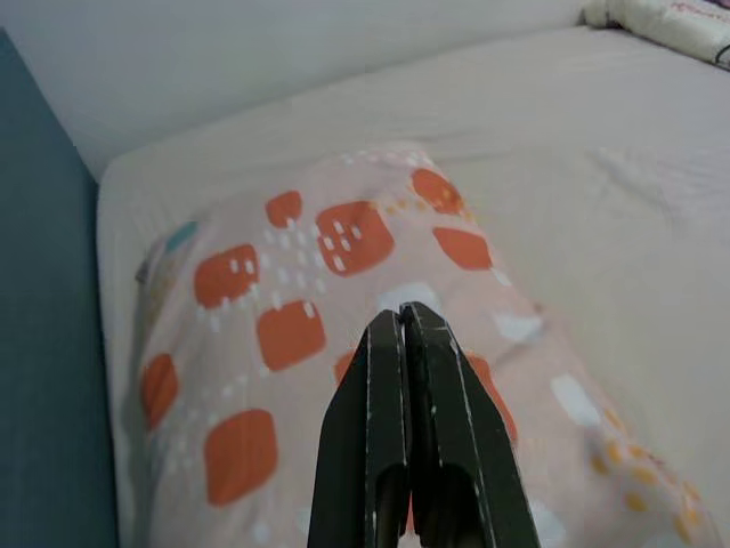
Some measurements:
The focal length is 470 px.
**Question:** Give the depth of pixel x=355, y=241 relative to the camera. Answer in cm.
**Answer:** Roughly 39 centimetres.

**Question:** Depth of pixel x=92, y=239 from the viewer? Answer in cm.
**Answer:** Depth: 61 centimetres.

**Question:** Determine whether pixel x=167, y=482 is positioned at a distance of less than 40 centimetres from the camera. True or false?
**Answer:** true

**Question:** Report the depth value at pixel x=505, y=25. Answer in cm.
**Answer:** Its depth is about 93 centimetres.

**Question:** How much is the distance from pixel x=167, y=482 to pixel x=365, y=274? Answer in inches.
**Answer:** Just about 8 inches.

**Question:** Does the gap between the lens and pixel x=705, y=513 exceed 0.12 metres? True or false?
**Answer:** true

